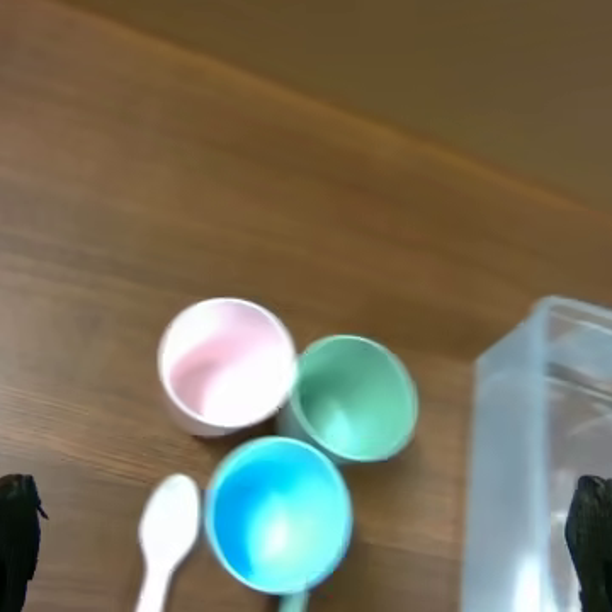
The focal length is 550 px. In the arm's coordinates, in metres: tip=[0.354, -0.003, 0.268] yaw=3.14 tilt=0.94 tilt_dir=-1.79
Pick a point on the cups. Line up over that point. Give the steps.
Cups: pixel (305, 521)
Going straight down, the gripper lands at: (174, 553)
Gap right in the picture ≈ 0.069 m
Gap up in the picture ≈ 0.017 m
Picture right, in the arm's axes = (cos(yaw), sin(yaw)) = (cos(3.14), sin(3.14)) = (-1.000, 0.002)
Picture up, in the arm's axes = (-sin(yaw), cos(yaw)) = (-0.002, -1.000)
Move = gap right × picture right + gap up × picture up = 0.069 × (-1.000, 0.002) + 0.017 × (-0.002, -1.000) = (-0.069, -0.017) m
Target = tip + move = (0.354, -0.003) + (-0.069, -0.017) = (0.285, -0.020) m
Distance to move = √((-0.069)² + (-0.017)²) = 0.071 m
Lined up to begin with (within 0.02 m)? 0.071 ≥ 0.02, so no
